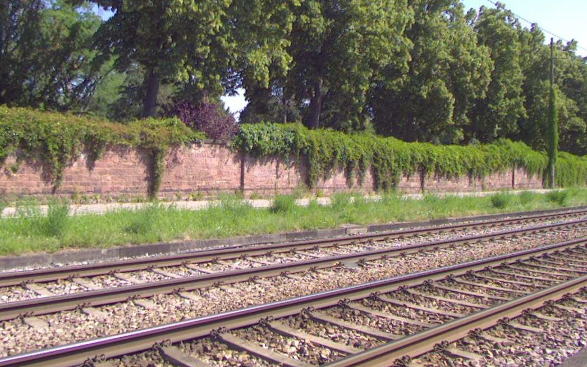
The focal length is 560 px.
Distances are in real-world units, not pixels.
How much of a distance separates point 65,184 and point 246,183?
301 inches

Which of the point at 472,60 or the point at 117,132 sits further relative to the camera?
the point at 472,60

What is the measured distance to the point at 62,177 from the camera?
15.2m

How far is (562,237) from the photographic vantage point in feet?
46.3

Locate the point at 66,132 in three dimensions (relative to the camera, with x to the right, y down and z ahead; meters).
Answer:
(-6.49, -1.40, 15.18)

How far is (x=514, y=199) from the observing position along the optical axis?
24767 mm

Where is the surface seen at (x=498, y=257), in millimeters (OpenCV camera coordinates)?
(3312, 1173, 9850)

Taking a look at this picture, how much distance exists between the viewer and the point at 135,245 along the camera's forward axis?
8.88 metres

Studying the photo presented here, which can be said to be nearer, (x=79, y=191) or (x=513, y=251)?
(x=513, y=251)

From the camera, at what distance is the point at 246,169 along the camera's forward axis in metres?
21.4

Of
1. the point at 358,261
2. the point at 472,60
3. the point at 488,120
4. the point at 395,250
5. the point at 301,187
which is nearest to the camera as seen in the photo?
the point at 358,261

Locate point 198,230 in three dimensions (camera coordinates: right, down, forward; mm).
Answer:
(-1777, 847, 10307)

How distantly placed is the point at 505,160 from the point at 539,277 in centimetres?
3494

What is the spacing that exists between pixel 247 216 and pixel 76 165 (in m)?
6.30

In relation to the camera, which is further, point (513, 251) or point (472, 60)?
point (472, 60)

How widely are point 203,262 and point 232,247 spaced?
733 millimetres

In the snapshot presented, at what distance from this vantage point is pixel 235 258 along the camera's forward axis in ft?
30.7

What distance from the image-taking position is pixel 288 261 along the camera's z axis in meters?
9.42

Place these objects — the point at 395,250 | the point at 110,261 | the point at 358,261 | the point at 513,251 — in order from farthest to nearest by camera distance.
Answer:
the point at 513,251 > the point at 395,250 > the point at 358,261 > the point at 110,261

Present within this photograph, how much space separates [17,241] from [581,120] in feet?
191

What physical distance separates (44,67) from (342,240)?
1769cm

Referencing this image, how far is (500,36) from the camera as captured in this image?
162 feet

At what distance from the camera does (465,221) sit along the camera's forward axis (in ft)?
52.2
